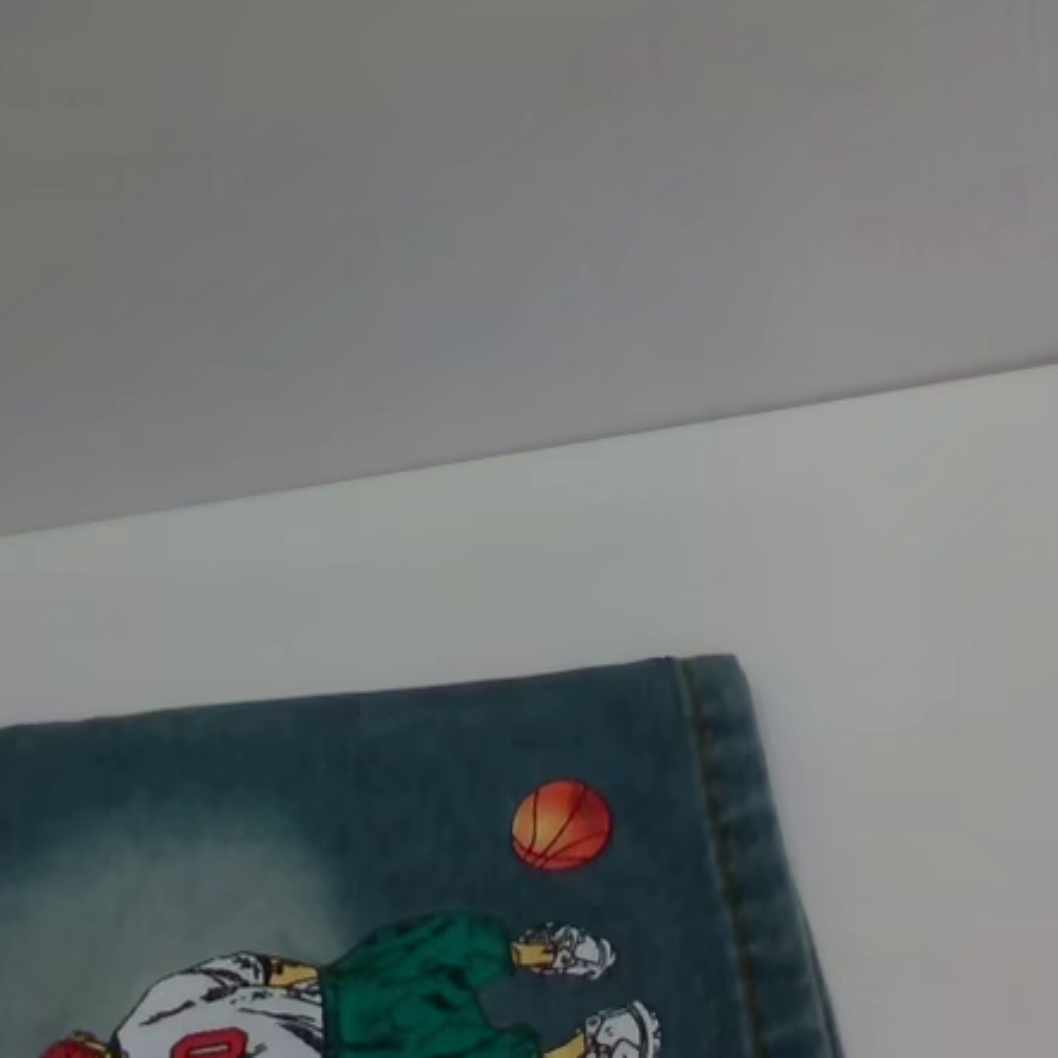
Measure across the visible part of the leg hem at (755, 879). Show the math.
Physical size: about 1.8 cm
Opposite edges: (720, 887), (790, 873)
Apparent size = sqrt((790 - 720)^2 + (887 - 873)^2) = 71 px
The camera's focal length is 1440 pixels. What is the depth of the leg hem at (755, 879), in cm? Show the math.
Depth = focal length * physical size / apparent size = 1440 * 1.8 / 71 = 36.5 cm
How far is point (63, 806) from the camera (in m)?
0.455
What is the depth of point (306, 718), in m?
0.452
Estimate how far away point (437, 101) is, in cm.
41.6
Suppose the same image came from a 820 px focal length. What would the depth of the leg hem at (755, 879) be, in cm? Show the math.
Depth = focal length * physical size / apparent size = 820 * 1.8 / 71 = 20.8 cm
